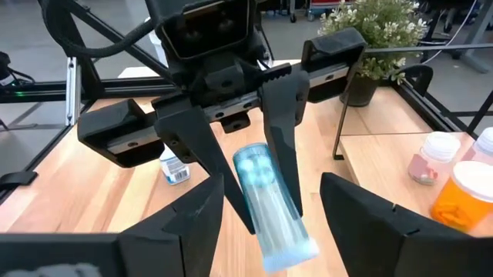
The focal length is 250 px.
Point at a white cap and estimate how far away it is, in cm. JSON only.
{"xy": [442, 143], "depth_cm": 27.8}
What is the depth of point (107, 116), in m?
0.149
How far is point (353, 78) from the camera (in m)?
0.478
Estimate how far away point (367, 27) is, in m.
0.398
